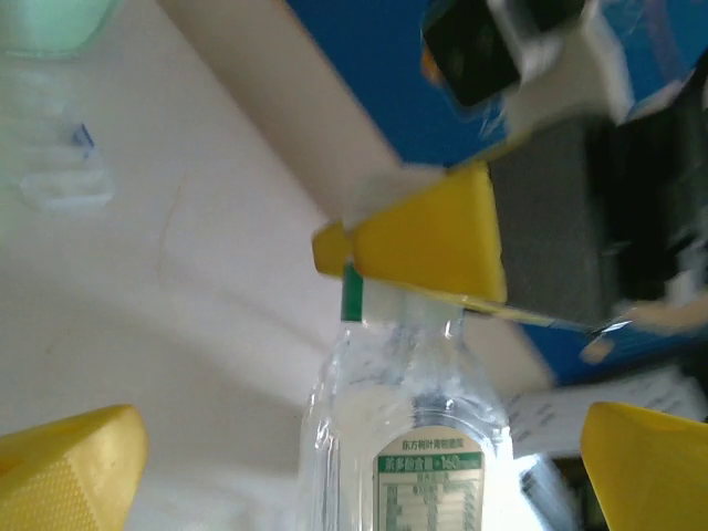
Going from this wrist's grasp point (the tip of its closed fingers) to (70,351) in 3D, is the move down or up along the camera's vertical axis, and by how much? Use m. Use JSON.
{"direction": "down", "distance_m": 0.030}

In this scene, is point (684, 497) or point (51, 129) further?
point (51, 129)

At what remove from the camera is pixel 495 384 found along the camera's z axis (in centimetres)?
78.6

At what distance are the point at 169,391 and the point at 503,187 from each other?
34.7 centimetres

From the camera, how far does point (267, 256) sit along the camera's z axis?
532mm

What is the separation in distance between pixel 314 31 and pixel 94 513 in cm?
64.4

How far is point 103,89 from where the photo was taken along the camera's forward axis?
45.4 centimetres

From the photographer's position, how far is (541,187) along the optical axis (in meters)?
0.110

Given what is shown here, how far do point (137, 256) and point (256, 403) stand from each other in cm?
17.9

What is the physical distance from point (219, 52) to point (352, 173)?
272 millimetres

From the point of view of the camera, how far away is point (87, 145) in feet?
1.307

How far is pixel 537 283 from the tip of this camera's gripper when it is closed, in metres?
0.056

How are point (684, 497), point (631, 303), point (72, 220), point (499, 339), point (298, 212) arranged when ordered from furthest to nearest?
point (499, 339) → point (298, 212) → point (72, 220) → point (631, 303) → point (684, 497)

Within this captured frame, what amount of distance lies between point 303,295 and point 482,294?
1.496 ft

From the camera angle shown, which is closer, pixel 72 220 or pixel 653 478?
pixel 653 478

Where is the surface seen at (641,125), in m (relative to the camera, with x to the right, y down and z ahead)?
(0.083, -0.040, 0.125)

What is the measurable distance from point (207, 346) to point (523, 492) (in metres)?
0.608

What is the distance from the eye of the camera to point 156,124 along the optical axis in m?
0.489

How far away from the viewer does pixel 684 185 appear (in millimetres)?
118

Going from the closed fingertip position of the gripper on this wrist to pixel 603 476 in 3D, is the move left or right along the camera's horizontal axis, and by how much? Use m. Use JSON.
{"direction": "right", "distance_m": 0.048}

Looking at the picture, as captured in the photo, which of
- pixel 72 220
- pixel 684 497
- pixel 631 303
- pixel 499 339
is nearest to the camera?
pixel 684 497

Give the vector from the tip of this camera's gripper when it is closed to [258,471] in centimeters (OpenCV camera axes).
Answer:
(-9.0, 15.4, 30.2)

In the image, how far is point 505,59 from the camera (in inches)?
6.30

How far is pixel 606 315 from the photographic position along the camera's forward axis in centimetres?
11.8

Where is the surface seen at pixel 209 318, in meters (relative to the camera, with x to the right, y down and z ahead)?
(-0.143, 0.053, 0.430)

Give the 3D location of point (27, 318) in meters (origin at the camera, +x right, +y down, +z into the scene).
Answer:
(-0.236, 0.038, 0.311)

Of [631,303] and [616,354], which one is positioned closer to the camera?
[631,303]
